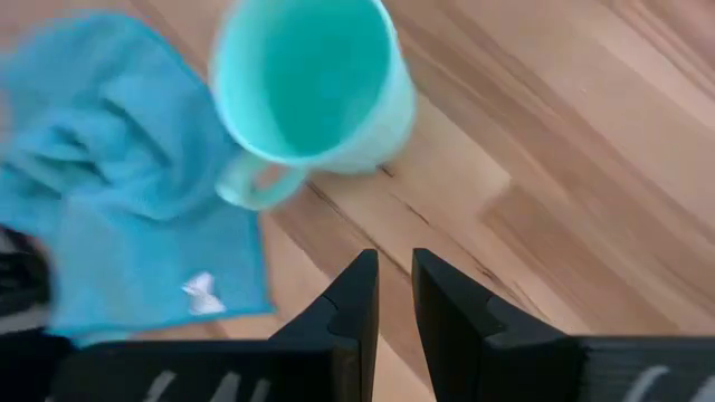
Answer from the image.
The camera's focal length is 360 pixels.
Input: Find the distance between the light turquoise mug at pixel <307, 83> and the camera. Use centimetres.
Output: The z-distance from the camera to the light turquoise mug at pixel <307, 83> is 23.0 cm.
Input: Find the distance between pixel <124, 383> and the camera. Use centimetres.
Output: The z-distance from the camera to pixel <124, 383> is 3.5 cm.
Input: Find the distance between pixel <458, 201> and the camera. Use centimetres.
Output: The z-distance from the camera to pixel <458, 201> is 23.0 cm.
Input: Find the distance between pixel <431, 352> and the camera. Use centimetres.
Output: The z-distance from the camera to pixel <431, 352> is 8.5 cm.
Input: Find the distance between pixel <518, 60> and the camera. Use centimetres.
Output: The z-distance from the camera to pixel <518, 60> is 22.1 cm.
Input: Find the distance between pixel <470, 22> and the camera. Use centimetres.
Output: The z-distance from the camera to pixel <470, 22> is 22.8 cm.
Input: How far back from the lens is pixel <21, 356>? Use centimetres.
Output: From the viewpoint of this photo, pixel <21, 356> is 29.3 cm away.
